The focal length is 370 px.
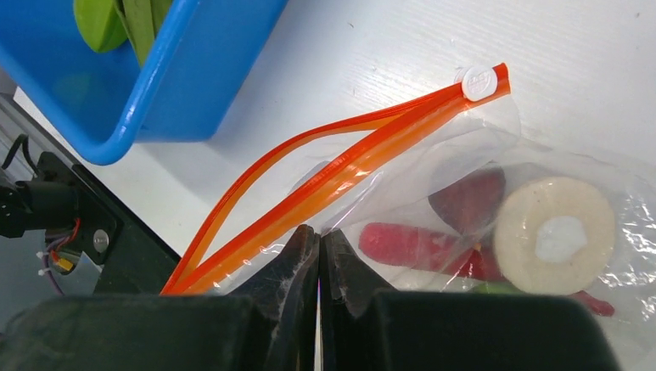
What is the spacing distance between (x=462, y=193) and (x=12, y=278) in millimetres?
675

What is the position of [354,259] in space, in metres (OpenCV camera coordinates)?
(0.007, 0.021, 0.102)

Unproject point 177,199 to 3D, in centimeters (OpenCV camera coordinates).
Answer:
(-17.6, 1.7, 42.6)

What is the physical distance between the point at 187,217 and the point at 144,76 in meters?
0.189

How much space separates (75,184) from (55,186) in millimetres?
28

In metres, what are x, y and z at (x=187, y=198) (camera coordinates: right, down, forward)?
(-0.163, 0.015, 0.420)

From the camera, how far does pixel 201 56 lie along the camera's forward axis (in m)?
0.306

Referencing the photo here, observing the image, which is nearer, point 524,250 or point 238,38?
point 524,250

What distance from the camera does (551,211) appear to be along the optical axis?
21.2 centimetres

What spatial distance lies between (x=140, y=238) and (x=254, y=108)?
0.720ft

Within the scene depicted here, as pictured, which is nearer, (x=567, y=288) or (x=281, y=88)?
(x=567, y=288)

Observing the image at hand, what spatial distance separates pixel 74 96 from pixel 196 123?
124 millimetres

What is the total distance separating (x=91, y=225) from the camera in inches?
18.69

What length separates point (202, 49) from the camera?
0.991ft

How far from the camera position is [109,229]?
0.460 m

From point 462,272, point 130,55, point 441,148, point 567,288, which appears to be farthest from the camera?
point 130,55

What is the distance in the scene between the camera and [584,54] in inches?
10.29

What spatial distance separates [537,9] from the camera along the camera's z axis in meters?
0.275

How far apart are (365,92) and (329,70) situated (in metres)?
0.044

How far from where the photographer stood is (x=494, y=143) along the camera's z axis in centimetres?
27.7

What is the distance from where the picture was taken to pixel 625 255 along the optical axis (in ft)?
0.799

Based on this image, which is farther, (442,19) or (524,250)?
(442,19)

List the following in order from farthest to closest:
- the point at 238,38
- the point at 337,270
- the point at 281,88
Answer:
1. the point at 281,88
2. the point at 238,38
3. the point at 337,270
